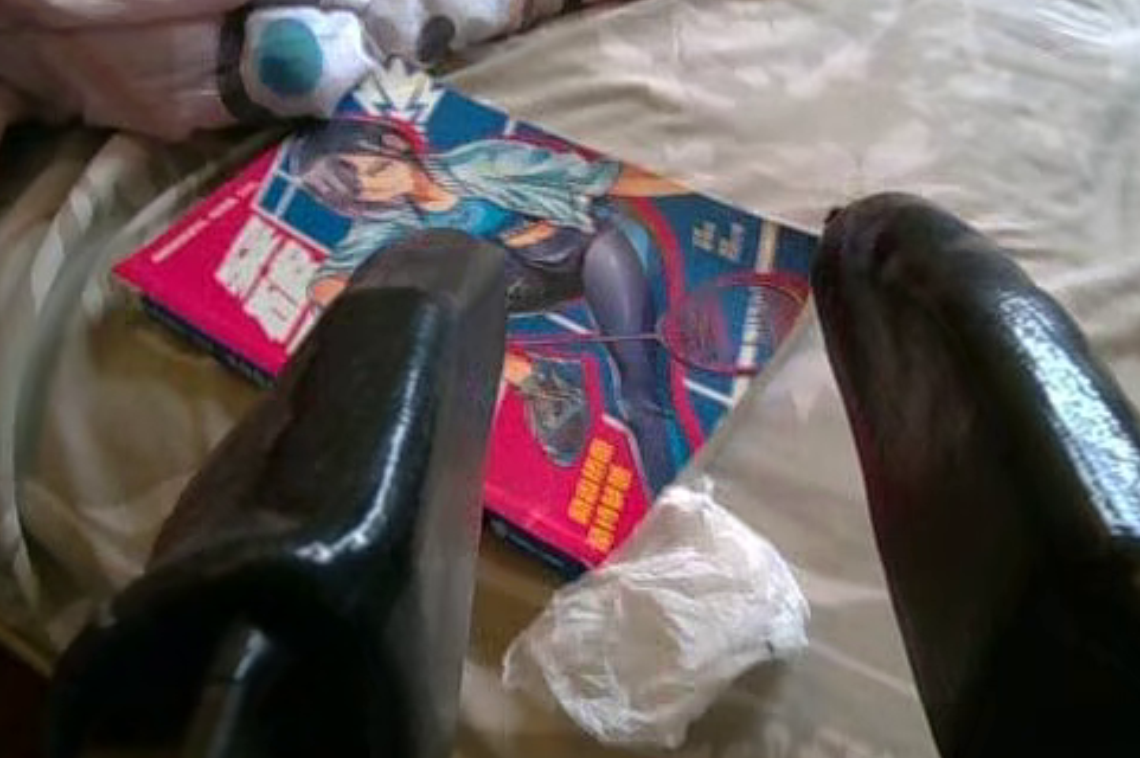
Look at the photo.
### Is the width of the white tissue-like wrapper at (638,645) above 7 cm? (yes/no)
no

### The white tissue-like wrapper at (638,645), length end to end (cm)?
7.4

